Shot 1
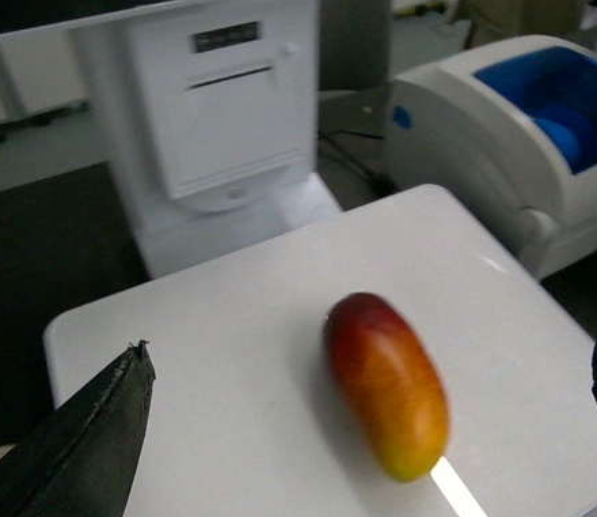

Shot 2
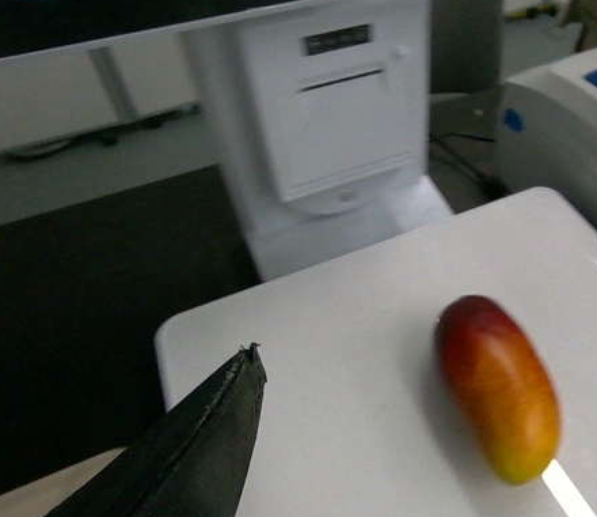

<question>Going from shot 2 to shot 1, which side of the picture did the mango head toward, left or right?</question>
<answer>left</answer>
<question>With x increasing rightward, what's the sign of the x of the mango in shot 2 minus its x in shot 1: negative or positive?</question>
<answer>positive</answer>
